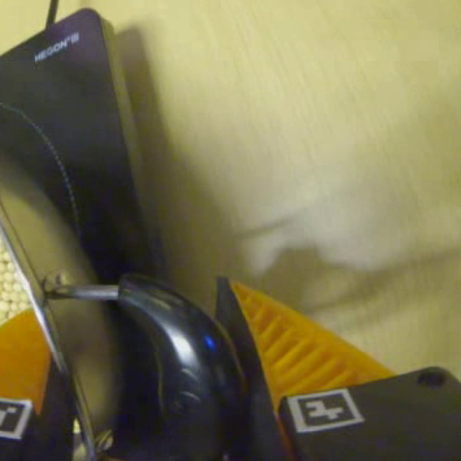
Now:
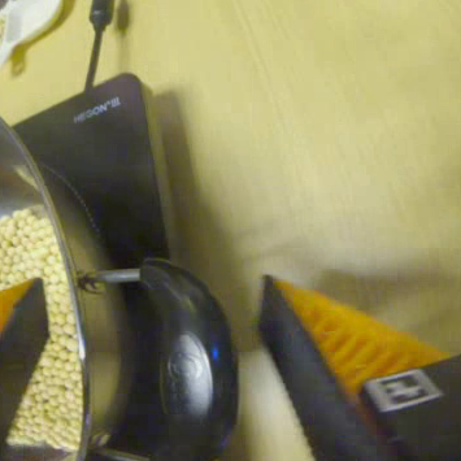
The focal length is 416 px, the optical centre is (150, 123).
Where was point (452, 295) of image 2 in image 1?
[432, 236]
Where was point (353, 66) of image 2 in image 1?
[321, 4]
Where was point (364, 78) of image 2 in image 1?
[332, 15]
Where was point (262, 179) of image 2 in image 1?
[231, 118]
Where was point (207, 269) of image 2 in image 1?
[178, 212]
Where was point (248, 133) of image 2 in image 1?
[214, 72]
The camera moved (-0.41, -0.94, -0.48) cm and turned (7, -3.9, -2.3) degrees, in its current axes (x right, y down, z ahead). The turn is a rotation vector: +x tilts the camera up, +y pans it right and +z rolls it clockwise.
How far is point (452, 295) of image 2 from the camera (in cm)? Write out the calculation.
Match in image 1: (432, 236)
Lens distortion: too large to triangulate
Estimated depth ≈ 14.3 cm
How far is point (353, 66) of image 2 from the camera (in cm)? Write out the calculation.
Match in image 1: (321, 4)
Lens distortion: too large to triangulate
Estimated depth ≈ 22.3 cm
